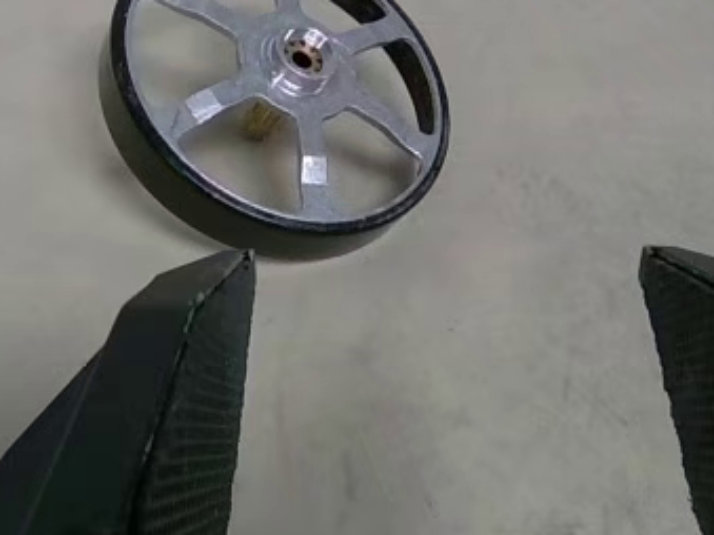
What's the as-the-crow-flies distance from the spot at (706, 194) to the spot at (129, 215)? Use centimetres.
about 15.4 centimetres
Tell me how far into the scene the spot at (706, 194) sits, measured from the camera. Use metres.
about 0.226 metres
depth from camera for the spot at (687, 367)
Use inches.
about 3.6 inches
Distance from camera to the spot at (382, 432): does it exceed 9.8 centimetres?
yes
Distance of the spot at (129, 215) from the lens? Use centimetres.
about 16.4 centimetres
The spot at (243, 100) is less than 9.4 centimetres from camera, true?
no
